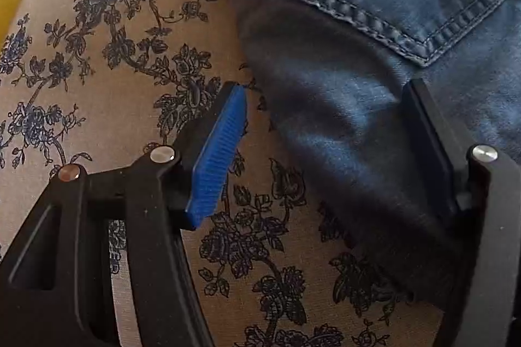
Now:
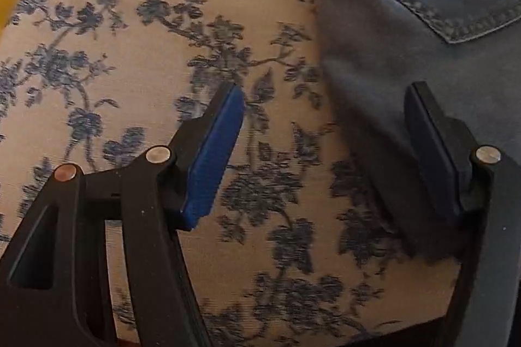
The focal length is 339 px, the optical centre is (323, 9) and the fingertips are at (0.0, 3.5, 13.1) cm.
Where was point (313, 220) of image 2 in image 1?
[302, 268]
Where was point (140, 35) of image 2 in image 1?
[107, 80]
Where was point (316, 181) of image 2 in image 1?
[302, 224]
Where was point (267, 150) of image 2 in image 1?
[244, 193]
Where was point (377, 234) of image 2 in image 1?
[375, 278]
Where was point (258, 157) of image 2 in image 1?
[235, 202]
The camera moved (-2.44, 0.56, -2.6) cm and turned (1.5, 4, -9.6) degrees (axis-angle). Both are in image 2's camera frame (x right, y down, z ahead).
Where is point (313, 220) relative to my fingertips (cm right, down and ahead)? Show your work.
Match in image 1: (302, 268)
Lens distortion: too large to triangulate
Depth by eye: about 11.2 cm
Right of the camera: about -0.4 cm
Down from the camera: about 8.2 cm
Offset = (right, down, depth) - fingertips = (-0.4, 8.2, 11.2) - (0.0, 3.5, 13.1) = (-0.4, 4.7, -1.9) cm
Is that point where the fingertips would close? no
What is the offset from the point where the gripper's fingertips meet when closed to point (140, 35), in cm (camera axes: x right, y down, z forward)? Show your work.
Match in image 1: (107, 80)
Lens distortion: too large to triangulate
Depth by eye: about 15.3 cm
Right of the camera: about -9.3 cm
Down from the camera: about 1.3 cm
Offset = (right, down, depth) - fingertips = (-9.3, 1.3, 15.3) - (0.0, 3.5, 13.1) = (-9.3, -2.2, 2.2) cm
Is that point where the fingertips would close? no
